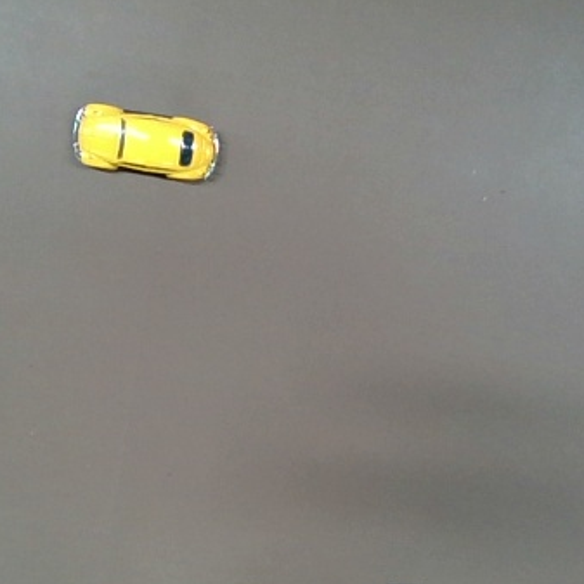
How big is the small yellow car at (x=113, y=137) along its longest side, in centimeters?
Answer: Approx. 11.2cm.
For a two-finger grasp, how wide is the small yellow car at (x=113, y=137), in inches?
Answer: Approx. 1.7in.
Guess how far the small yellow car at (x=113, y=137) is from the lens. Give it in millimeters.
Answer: Approx. 508mm.
